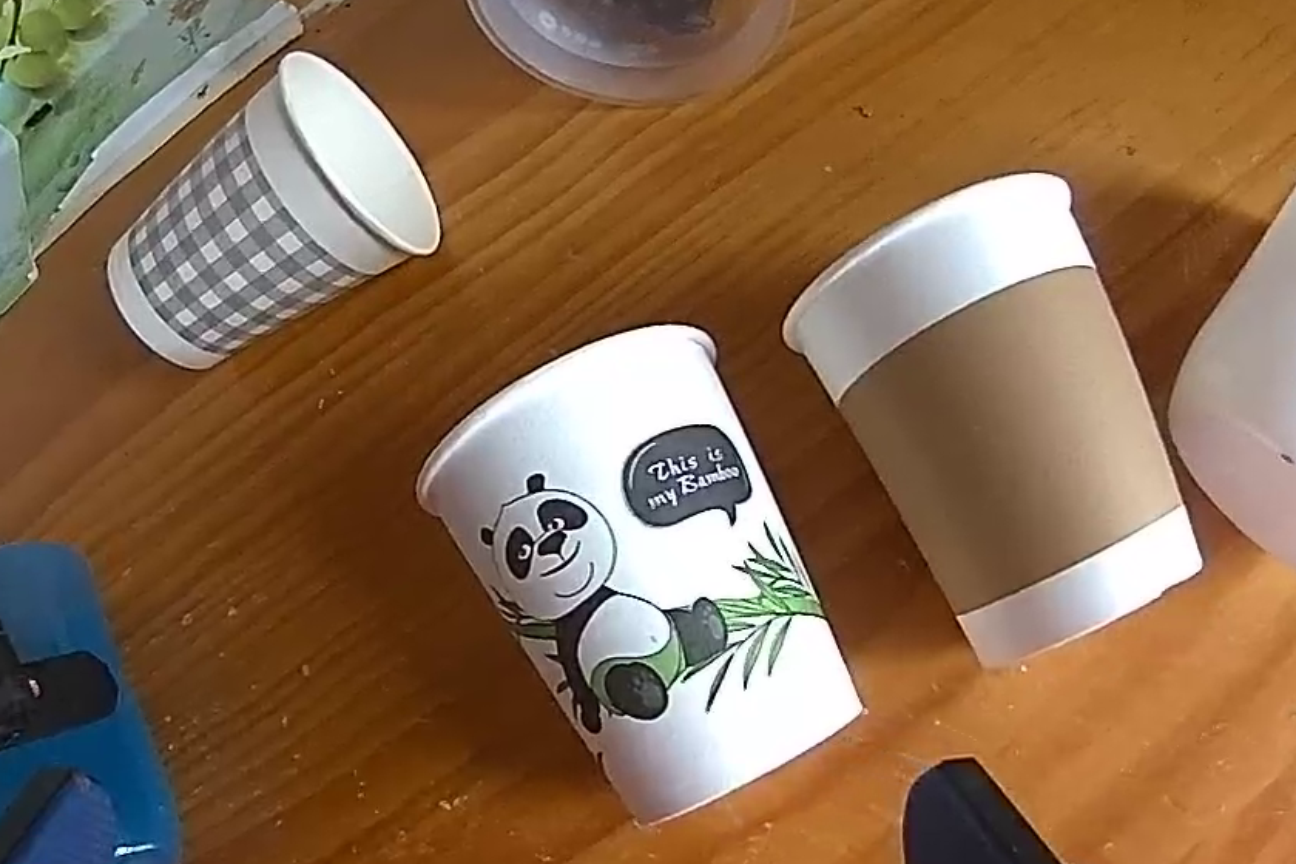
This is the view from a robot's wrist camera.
To end up at the panda cup at pixel (639, 593), should the blue cup at pixel (36, 624) be nudged left or right?
right
The brown-sleeved cup at pixel (1008, 412) is the goal: which vertical direction on screen gets the panda cup at pixel (639, 593) there?
up
From the camera's view, to reach the brown-sleeved cup at pixel (1008, 412), which way must the panda cup at pixel (639, 593) travel horizontally?
right
If the brown-sleeved cup at pixel (1008, 412) is your reference, is the blue cup at pixel (36, 624) up or down in this image?
down
